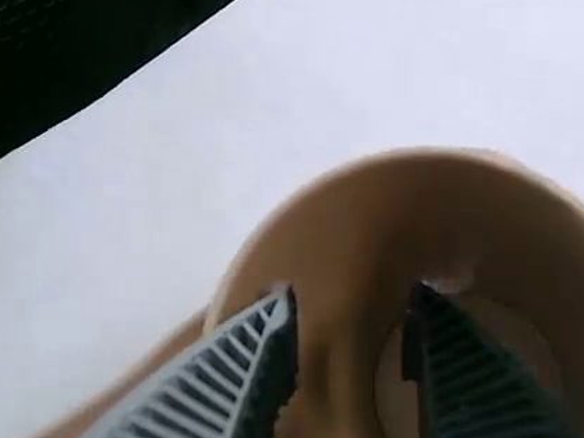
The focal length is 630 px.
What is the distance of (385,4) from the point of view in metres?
0.322

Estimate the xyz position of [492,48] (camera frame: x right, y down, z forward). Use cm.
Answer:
(9.9, -8.4, 30.2)

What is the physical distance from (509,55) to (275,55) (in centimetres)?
11.8

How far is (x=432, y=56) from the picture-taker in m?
0.308

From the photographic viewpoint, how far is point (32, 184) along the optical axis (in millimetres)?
330

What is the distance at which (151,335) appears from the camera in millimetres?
293

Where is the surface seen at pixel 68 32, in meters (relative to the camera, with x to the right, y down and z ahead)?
(-0.224, -0.187, 0.641)

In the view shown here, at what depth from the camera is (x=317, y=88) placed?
0.315 metres

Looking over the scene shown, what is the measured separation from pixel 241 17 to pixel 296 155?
0.088m

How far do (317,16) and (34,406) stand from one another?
0.232m

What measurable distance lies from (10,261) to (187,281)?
9.2cm

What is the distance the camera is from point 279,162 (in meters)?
0.307

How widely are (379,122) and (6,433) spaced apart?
0.222 metres

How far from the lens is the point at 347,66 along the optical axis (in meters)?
0.316

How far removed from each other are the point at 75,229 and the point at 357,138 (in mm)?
145

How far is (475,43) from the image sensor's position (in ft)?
1.000

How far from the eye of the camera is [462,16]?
311 millimetres

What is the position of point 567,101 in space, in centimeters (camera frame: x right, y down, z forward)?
(12.9, -5.5, 28.6)
